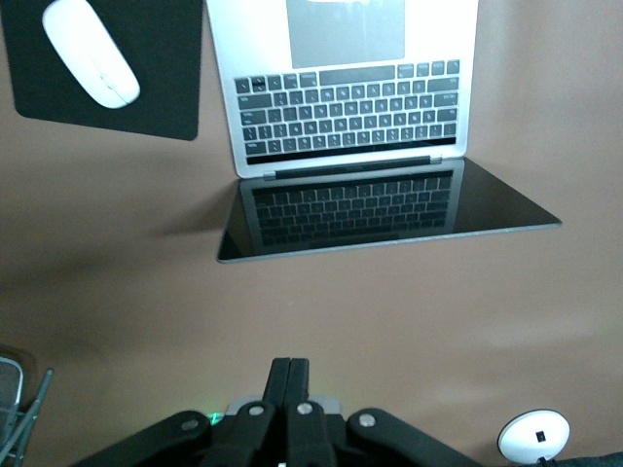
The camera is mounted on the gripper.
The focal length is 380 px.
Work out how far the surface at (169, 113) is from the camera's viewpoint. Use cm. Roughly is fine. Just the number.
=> 45
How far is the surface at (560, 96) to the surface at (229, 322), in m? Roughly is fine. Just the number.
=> 0.56
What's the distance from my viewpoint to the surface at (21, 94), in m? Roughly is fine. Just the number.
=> 0.43
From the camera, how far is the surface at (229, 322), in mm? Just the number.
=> 580
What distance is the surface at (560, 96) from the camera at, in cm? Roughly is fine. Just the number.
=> 49
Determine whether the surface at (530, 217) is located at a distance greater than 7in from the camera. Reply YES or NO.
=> YES
